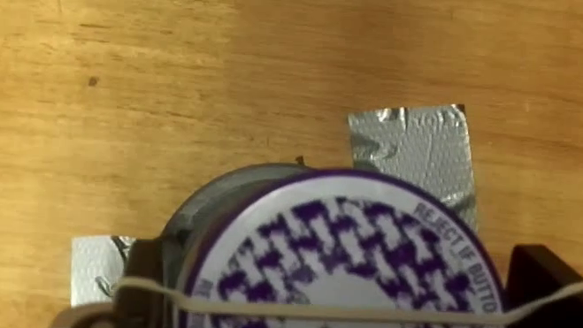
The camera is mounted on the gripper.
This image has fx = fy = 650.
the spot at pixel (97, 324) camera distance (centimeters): 11.1
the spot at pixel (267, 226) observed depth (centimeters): 12.8
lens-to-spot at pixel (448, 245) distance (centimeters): 13.1
